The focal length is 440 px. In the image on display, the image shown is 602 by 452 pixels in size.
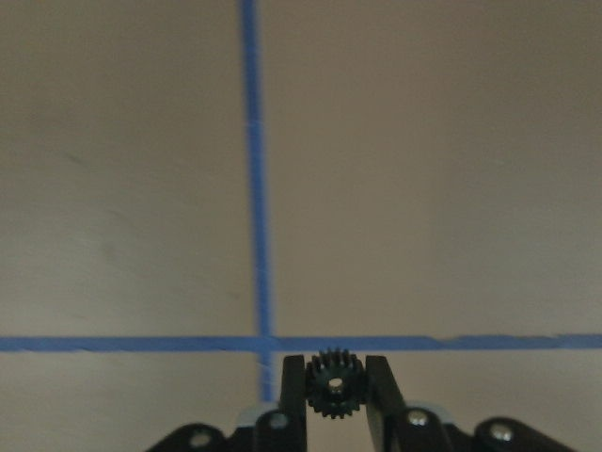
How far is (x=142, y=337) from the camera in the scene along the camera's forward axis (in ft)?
0.916

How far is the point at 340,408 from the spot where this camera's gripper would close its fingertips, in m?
0.011

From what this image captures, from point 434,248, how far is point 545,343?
9.9 cm

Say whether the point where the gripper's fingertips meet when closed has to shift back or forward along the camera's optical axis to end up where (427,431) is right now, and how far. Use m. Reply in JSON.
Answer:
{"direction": "back", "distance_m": 0.053}

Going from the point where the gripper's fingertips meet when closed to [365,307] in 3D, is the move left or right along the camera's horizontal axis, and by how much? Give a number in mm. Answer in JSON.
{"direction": "right", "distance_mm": 28}

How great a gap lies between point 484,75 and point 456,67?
18 mm

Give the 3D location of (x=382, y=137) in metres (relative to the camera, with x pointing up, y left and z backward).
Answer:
(0.055, -0.049, -0.265)

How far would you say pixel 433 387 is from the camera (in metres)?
0.287

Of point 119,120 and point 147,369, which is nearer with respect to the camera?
point 119,120

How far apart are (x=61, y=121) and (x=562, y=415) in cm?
37.2

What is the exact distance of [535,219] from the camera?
274mm

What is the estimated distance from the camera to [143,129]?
26.2cm

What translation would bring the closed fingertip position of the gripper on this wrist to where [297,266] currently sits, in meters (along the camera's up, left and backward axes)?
(0.033, 0.015, -0.114)

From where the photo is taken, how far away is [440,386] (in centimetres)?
28.7

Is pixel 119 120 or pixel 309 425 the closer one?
pixel 119 120

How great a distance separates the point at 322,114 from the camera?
26.2 cm

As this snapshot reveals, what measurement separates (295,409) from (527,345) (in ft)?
0.728

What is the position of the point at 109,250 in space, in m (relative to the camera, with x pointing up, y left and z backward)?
(-0.015, 0.120, -0.271)

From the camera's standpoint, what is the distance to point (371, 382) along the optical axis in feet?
0.467

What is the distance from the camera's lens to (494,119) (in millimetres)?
265

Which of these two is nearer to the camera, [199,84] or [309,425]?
[199,84]

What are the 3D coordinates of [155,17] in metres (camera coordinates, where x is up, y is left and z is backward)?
(0.122, 0.085, -0.253)

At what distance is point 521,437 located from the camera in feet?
0.335

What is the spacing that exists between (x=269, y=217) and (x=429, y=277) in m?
0.108

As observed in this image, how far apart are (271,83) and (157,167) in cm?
8.5
